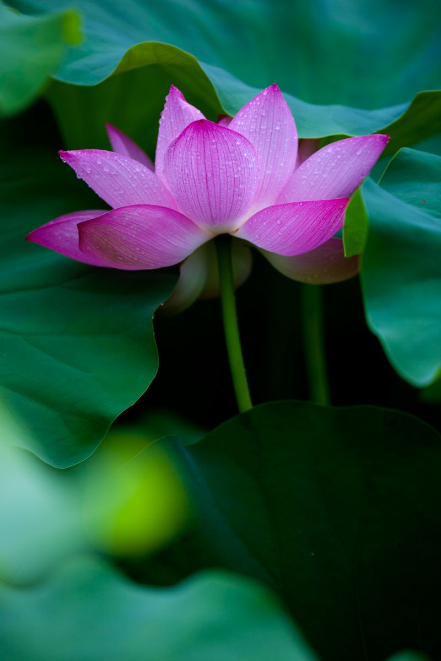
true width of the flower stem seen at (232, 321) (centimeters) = 0.8
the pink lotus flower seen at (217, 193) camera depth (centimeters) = 52.8
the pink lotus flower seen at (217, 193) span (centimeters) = 20.2
